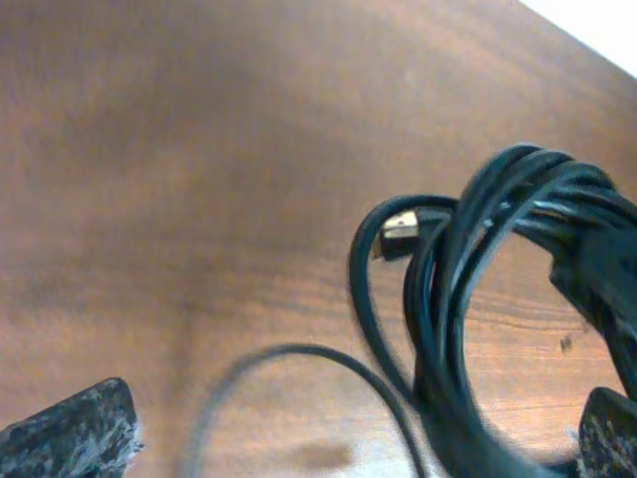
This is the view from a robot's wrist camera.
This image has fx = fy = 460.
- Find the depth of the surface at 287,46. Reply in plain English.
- From where the picture was taken, the surface at 287,46 is about 14.0 inches away.
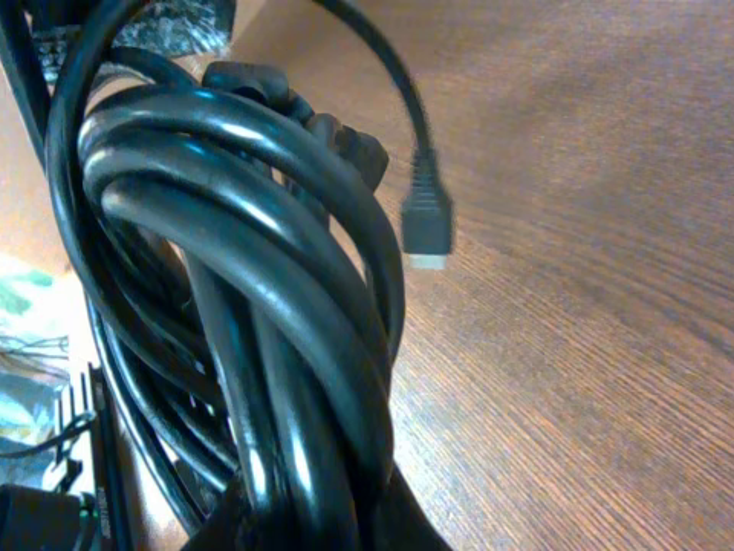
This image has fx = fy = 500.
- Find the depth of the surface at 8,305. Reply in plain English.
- From where the picture was taken, the surface at 8,305 is about 86.7 inches away.
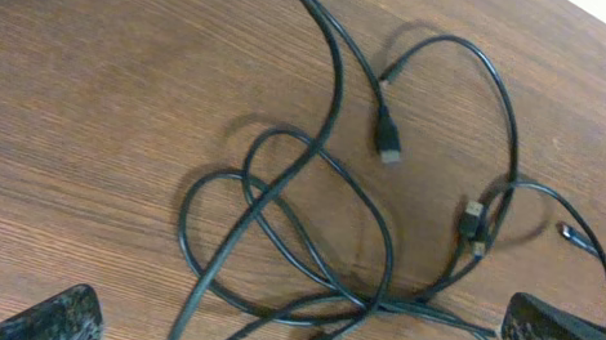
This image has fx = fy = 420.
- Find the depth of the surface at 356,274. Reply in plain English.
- From where the picture was taken, the surface at 356,274 is about 13.2 inches away.
